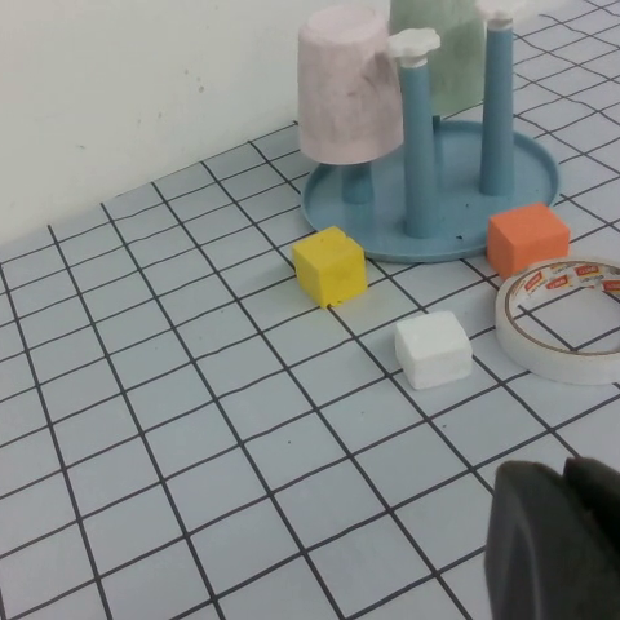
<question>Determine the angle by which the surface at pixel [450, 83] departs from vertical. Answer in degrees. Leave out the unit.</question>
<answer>4</answer>
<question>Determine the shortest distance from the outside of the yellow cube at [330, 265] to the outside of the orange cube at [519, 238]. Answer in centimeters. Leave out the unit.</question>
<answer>7.8</answer>
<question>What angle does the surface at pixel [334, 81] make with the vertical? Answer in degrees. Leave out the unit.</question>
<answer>3</answer>
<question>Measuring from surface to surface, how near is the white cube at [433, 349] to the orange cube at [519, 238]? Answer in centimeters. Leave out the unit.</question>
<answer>6.4</answer>
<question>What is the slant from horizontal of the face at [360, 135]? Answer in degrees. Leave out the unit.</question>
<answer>88</answer>
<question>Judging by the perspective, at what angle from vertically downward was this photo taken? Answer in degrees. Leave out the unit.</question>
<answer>51</answer>
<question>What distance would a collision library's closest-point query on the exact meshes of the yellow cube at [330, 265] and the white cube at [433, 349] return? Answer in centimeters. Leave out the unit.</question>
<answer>6.7</answer>
